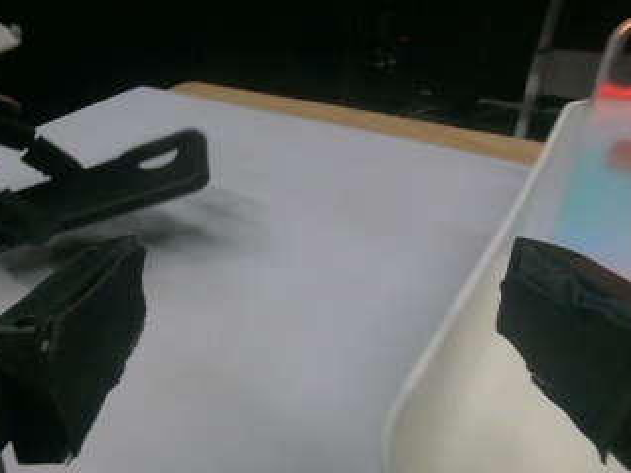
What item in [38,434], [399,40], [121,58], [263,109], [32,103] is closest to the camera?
[38,434]

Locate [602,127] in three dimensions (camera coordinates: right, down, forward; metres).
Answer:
(0.168, -0.065, 0.267)

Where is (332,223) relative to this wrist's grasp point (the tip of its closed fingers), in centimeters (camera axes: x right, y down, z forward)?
(1.4, -1.6, 22.6)

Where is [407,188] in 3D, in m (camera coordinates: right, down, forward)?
(0.078, -0.042, 0.378)

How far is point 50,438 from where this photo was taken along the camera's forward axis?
0.203 ft

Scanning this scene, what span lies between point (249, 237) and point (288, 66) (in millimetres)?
1387

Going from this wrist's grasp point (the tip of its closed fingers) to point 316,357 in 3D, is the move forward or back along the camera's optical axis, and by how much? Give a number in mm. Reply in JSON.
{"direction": "forward", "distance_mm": 126}

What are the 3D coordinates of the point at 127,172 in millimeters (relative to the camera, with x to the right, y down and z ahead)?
(-133, -45, 291)

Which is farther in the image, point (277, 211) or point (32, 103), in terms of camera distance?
point (32, 103)

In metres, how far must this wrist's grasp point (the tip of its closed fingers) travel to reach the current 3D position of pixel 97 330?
0.056

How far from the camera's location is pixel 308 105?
596 millimetres

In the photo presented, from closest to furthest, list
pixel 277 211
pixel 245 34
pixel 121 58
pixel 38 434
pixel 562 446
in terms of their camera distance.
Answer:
pixel 38 434
pixel 562 446
pixel 277 211
pixel 121 58
pixel 245 34

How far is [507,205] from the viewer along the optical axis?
35.0 cm

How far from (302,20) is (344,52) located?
178 millimetres

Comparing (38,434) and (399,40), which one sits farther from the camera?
(399,40)

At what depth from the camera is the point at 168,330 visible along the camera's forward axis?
0.256 meters

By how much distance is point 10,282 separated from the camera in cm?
29.3

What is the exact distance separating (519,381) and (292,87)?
1536 mm

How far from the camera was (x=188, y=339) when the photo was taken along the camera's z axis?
250 millimetres

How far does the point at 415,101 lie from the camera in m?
2.158

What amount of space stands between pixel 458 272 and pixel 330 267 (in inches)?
3.31

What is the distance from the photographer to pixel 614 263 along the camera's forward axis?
11.01 inches

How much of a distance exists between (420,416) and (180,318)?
0.171 m

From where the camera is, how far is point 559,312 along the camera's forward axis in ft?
0.267

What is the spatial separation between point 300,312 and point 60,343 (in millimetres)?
209

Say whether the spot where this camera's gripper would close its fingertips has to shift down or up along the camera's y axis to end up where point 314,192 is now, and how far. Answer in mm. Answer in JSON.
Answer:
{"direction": "up", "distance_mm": 45}
